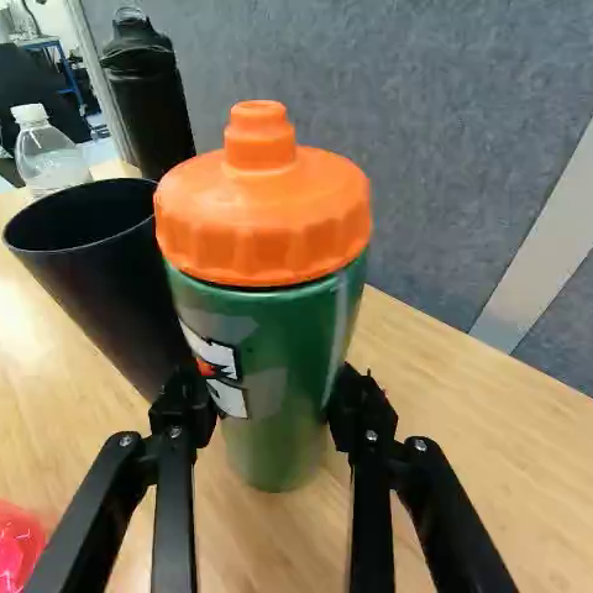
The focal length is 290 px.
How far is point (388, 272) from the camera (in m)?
0.374
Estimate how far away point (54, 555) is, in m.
0.080
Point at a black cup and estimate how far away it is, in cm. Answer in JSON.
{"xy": [116, 272], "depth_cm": 15.5}
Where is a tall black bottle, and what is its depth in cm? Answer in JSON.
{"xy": [138, 61], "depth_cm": 28.0}
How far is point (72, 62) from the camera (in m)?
4.474
